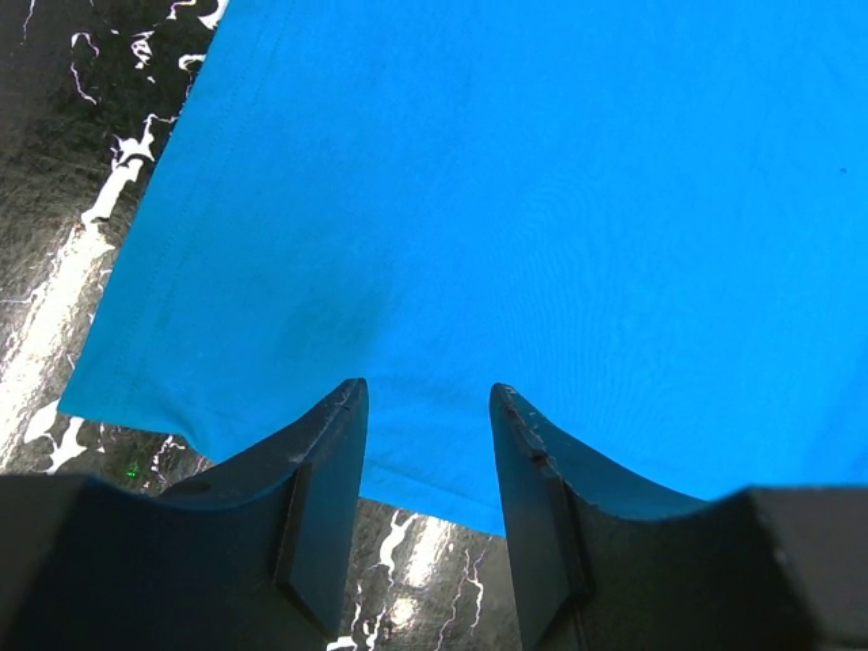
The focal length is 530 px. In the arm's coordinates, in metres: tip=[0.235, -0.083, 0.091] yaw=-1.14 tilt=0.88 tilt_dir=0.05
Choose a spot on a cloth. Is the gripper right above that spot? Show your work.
Cloth: pixel (594, 206)
Going straight down, the gripper lands at: (351, 362)
Error right in the picture ≈ 0.126 m
Error up in the picture ≈ 0.074 m
Picture right, in the arm's axes = (cos(yaw), sin(yaw)) = (cos(-1.14), sin(-1.14)) = (0.418, -0.909)
Picture up, in the arm's axes = (-sin(yaw), cos(yaw)) = (0.909, 0.418)
Move = error right · picture right + error up · picture up = 0.126 · (0.418, -0.909) + 0.074 · (0.909, 0.418) = (0.120, -0.084) m
Goal = tip + move = (0.235, -0.083) + (0.120, -0.084) = (0.355, -0.167) m
Length of the move = √(0.120² + (-0.084)²) = 0.146 m
Lined up (within 0.02 m)? 0.146 ≥ 0.02, so no
